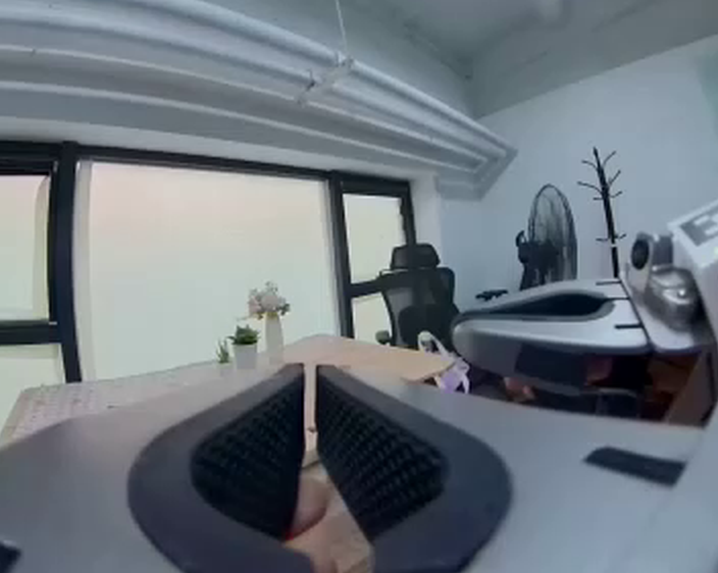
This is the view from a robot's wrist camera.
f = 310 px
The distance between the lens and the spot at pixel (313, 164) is 1.9 meters.
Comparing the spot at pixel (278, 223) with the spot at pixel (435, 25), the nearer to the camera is the spot at pixel (278, 223).
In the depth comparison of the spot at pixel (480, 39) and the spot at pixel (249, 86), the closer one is the spot at pixel (249, 86).
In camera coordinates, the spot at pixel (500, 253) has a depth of 3.2 meters.
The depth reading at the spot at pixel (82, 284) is 1.2 meters.
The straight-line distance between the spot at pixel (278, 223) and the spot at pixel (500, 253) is 2.4 meters.
